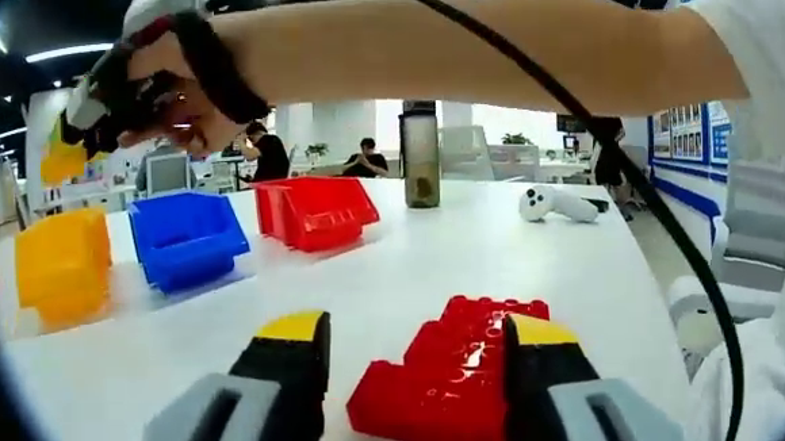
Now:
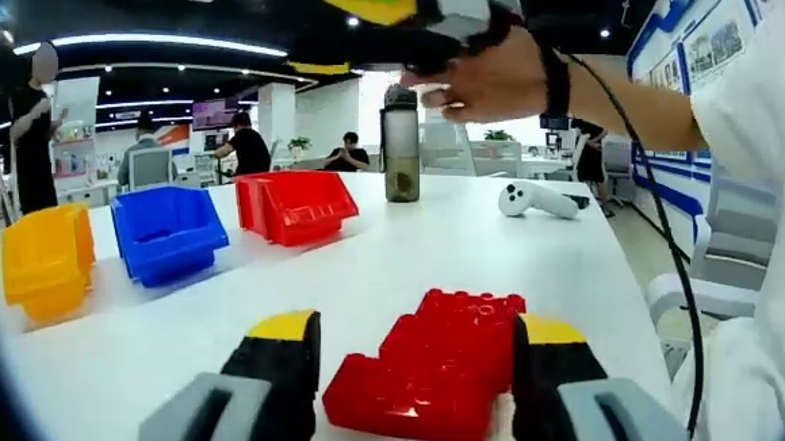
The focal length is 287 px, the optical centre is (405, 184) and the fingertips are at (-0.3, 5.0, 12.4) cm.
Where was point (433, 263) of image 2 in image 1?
[454, 269]
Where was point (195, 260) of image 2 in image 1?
[214, 266]
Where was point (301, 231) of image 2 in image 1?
[321, 237]
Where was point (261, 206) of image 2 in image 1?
[282, 212]
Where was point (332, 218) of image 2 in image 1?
[352, 224]
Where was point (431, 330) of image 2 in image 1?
[454, 337]
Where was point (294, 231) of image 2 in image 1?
[315, 237]
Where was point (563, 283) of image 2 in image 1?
[585, 287]
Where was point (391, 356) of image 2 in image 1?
[415, 363]
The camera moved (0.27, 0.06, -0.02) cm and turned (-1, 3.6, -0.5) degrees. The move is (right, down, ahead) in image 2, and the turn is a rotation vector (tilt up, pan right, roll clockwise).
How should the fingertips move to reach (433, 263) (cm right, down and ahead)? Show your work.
Same point in image 1: (454, 269)
Lens distortion: small
With the camera's turn undone = (454, 269) rotated by (1, -3.6, 0.5) degrees = (435, 263)
Shift in x = 435 − 433 = 2 px, too small to triangulate
Estimated depth ≈ 27.4 cm
Right of the camera ≈ 2.8 cm
Down from the camera ≈ 7.8 cm
Offset = (right, down, depth) − fingertips = (2.8, 7.8, 27.4) − (-0.3, 5.0, 12.4) = (3.1, 2.8, 15.0) cm
Would closing now pinch that exact spot? no
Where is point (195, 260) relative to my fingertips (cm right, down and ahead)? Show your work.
Same point in image 1: (214, 266)
Lens distortion: too large to triangulate
Estimated depth ≈ 21.6 cm
Right of the camera ≈ -20.4 cm
Down from the camera ≈ 7.4 cm
Offset = (right, down, depth) − fingertips = (-20.4, 7.4, 21.6) − (-0.3, 5.0, 12.4) = (-20.1, 2.4, 9.2) cm
Would closing now pinch that exact spot? no
